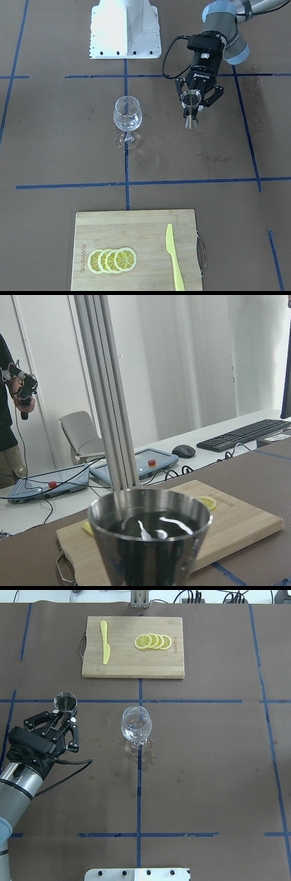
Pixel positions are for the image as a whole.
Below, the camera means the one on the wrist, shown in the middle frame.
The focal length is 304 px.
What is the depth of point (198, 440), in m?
1.384
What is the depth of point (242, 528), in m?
0.481
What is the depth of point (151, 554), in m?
0.165
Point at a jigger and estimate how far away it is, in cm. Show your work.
Location: (150, 557)
Edges: (97, 547), (200, 547)
Apparent size = 200 - 97 = 103 px
True size ≈ 6.1 cm
Depth = focal length * true size / apparent size = 304 * 6.1 / 103 = 18.0 cm
